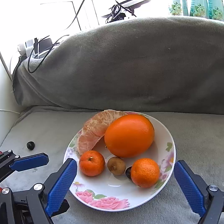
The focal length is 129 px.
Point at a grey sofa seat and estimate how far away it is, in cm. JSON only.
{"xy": [218, 152], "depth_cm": 17.4}
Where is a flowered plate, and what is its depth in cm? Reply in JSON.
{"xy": [170, 160], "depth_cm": 16.2}
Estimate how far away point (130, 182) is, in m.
0.175
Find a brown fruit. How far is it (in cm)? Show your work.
Position in the image: (116, 164)
Edge pixels: (109, 158), (123, 173)
Span in the image = √((123 - 109)² + (173 - 158)²) = 21 px
Real span ≈ 2.9 cm
Distance from the camera = focal length × real span / span in the image = 129 × 2.9 / 21 = 17.8 cm
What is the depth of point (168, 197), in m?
0.151
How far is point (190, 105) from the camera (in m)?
0.243
